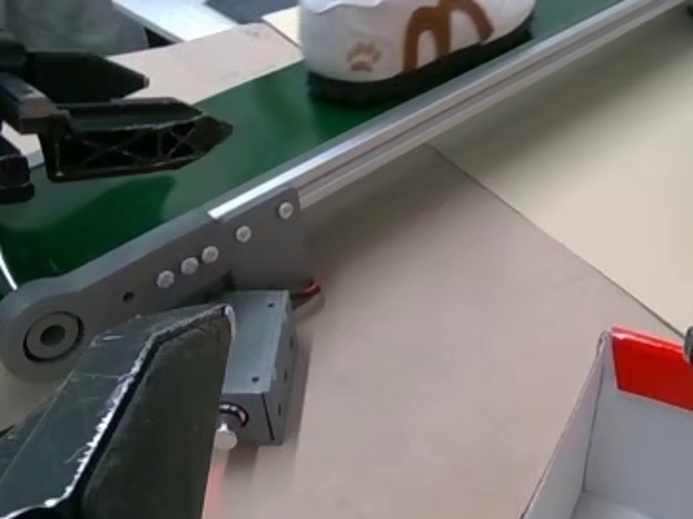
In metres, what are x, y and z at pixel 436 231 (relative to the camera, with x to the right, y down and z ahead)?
(0.049, -0.015, 0.401)

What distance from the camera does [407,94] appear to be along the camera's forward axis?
0.385 metres

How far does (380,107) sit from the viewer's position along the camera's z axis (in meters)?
0.377

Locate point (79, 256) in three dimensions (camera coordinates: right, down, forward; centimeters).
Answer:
(-10.1, -0.1, 29.4)

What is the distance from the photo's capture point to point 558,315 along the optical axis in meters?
0.343

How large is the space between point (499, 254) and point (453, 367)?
0.084 m

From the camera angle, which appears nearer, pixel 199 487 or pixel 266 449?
pixel 199 487

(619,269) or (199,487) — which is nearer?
(199,487)

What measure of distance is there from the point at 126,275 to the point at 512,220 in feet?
0.686

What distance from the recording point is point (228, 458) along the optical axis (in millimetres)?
294

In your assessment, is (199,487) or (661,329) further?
(661,329)

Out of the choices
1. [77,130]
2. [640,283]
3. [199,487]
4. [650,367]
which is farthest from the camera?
[640,283]

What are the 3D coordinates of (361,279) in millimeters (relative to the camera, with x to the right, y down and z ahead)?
(8, 10, 375)

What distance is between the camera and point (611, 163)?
439mm

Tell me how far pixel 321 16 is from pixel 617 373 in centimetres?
22.7

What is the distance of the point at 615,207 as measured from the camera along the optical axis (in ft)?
1.330

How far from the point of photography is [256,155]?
348mm

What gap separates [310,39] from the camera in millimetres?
378

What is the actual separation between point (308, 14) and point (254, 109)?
2.08 inches

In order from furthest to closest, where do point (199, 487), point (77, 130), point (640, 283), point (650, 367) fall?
point (640, 283)
point (77, 130)
point (650, 367)
point (199, 487)

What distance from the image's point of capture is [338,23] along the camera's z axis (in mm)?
364

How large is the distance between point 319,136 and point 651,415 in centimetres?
20.1

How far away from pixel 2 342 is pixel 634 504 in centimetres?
22.7
